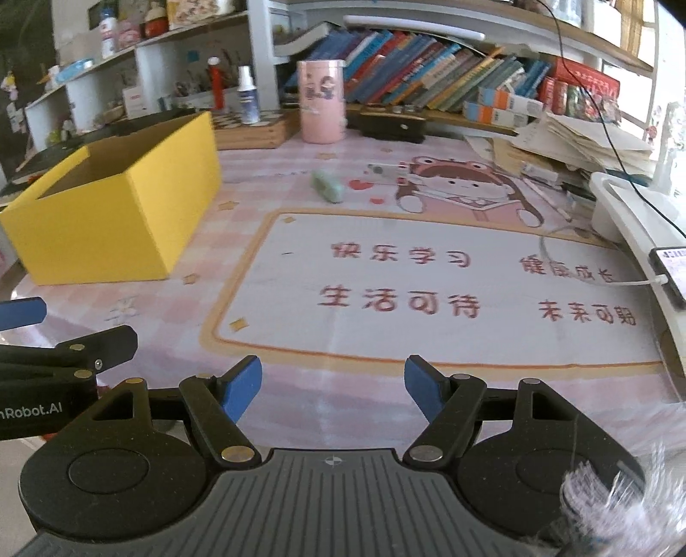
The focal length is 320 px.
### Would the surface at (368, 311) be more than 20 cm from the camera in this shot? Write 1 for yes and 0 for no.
1

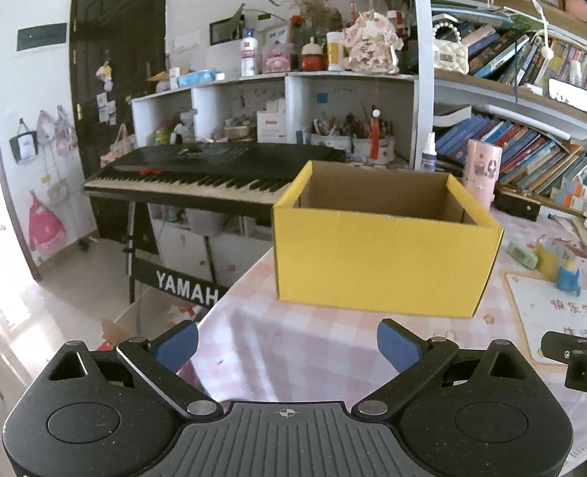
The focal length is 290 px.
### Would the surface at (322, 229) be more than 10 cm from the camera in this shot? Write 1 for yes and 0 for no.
1

